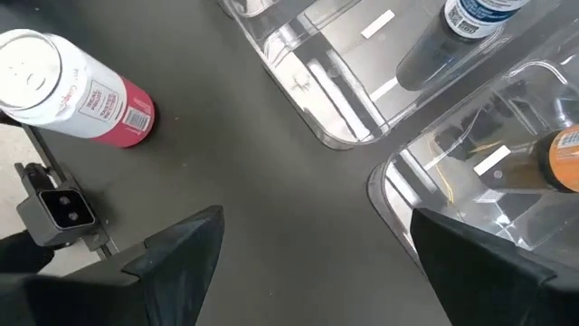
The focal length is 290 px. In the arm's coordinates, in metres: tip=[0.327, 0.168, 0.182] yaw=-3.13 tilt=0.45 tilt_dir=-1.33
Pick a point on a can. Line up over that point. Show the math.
Can: pixel (65, 95)
Going straight down, the gripper lands at: (321, 196)
Gap right in the image ≈ -0.173 m
Gap up in the image ≈ 0.071 m
Image right, in the arm's axes = (cos(yaw), sin(yaw)) = (cos(-3.13), sin(-3.13)) = (-1.000, -0.012)
Image up, in the arm's axes = (-sin(yaw), cos(yaw)) = (0.012, -1.000)
Move = gap right × image right + gap up × image up = -0.173 × (-1.000, -0.012) + 0.071 × (0.012, -1.000) = (0.174, -0.069) m
New position = tip + move = (0.327, 0.168) + (0.174, -0.069) = (0.501, 0.099) m
Length of the move = √(0.174² + (-0.069)²) = 0.187 m
Lined up before moving (within 0.02 m)? 0.187 ≥ 0.02, so no
